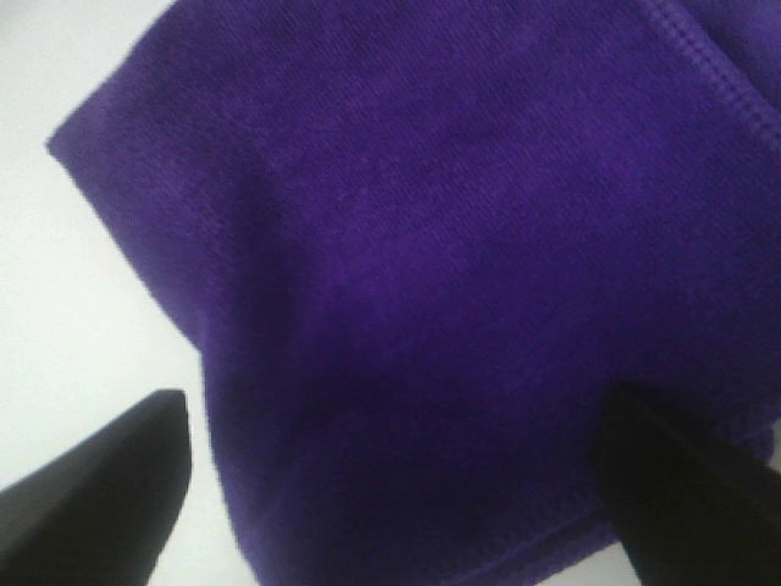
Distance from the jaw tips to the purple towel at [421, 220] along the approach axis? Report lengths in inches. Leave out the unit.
0.9
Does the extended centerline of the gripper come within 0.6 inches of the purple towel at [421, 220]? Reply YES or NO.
NO
